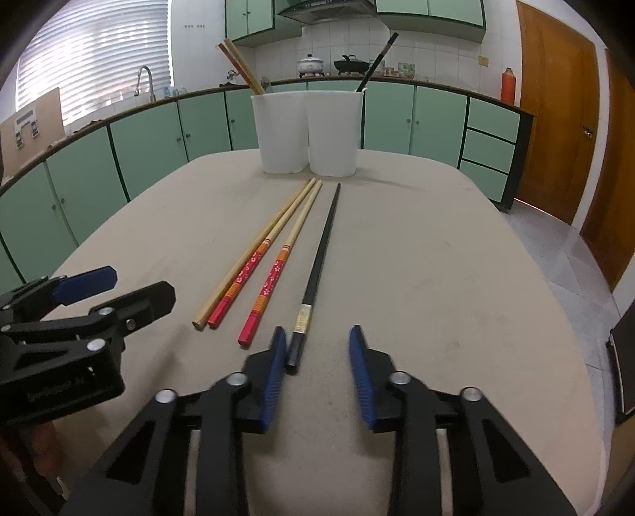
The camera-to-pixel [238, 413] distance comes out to 2.5 inches.
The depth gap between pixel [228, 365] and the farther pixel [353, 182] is 7.2 inches.
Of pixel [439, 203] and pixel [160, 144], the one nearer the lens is pixel [439, 203].
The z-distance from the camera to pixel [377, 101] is 53.5 inches.
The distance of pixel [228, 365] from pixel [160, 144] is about 63.6 inches.
